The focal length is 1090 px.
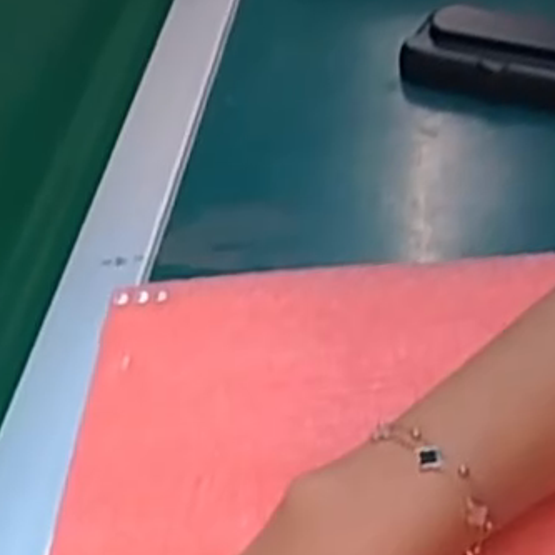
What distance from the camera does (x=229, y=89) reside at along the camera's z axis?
0.550 metres

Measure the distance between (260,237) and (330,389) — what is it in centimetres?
10.7

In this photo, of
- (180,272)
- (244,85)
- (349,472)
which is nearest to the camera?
(349,472)

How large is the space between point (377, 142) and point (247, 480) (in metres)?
0.201

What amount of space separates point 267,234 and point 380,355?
10.2 cm

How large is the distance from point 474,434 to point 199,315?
0.495 feet

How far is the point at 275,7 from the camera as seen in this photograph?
59.8 cm

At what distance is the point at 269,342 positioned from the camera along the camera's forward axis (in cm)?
42.1

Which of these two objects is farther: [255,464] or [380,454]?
[255,464]

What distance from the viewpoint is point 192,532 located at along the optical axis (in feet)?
1.219

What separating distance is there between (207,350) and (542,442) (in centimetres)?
14.9

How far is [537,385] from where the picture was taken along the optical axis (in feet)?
1.067

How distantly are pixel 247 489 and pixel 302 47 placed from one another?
271 mm

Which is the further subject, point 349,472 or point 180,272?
point 180,272

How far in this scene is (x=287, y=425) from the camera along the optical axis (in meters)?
0.395

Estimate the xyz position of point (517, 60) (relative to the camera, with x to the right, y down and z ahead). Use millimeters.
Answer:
(115, -103, 511)

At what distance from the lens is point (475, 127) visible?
1.680 feet

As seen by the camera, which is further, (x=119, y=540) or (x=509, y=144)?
(x=509, y=144)

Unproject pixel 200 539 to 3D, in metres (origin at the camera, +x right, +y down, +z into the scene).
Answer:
(-0.025, 0.087, 0.370)

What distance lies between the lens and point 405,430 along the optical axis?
1.074 feet

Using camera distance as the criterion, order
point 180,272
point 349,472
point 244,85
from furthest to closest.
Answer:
point 244,85 > point 180,272 > point 349,472

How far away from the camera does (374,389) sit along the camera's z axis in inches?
15.75

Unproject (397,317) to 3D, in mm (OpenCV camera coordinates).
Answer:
(47, 15, 420)
